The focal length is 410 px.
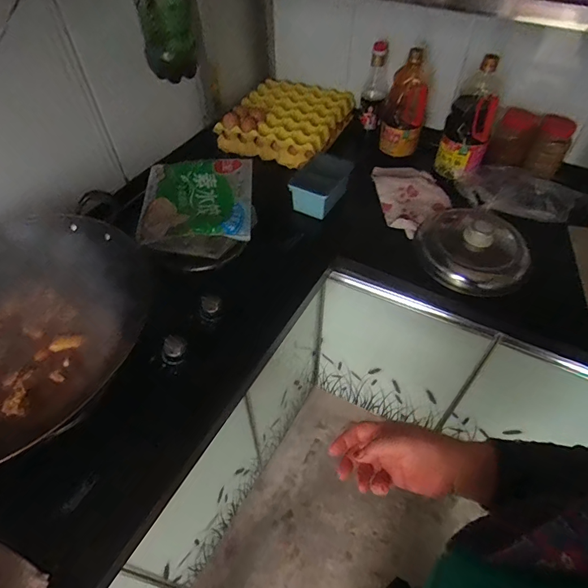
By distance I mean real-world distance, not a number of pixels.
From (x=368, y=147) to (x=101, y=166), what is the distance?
673 millimetres

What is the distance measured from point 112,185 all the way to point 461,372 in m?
0.963

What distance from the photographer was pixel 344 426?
56.51 inches

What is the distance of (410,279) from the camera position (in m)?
0.847

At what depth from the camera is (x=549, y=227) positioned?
37.95 inches

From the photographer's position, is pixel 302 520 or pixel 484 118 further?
pixel 302 520

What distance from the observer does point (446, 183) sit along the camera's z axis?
1.022 m

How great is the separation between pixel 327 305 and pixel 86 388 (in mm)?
658

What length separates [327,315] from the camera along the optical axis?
43.77 inches

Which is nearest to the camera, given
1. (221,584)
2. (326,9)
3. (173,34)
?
(173,34)

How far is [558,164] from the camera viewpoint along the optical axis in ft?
3.541

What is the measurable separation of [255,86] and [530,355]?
1011 mm

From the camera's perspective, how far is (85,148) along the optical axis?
865 millimetres

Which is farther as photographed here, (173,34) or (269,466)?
(269,466)

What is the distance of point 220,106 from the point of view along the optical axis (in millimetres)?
1122

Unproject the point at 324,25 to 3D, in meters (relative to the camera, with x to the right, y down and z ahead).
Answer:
(0.079, -0.697, 1.057)

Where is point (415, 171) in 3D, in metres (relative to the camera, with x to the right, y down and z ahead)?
(0.313, -0.316, 1.045)

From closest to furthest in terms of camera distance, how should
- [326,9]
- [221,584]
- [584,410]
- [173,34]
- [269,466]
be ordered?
[173,34]
[584,410]
[326,9]
[221,584]
[269,466]

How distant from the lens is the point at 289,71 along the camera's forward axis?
129.4cm

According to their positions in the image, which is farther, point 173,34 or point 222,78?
point 222,78

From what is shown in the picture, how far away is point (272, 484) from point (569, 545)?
1.257 m

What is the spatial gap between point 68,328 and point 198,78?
29.45 inches

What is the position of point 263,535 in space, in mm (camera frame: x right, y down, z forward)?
(-94, 732, 1236)
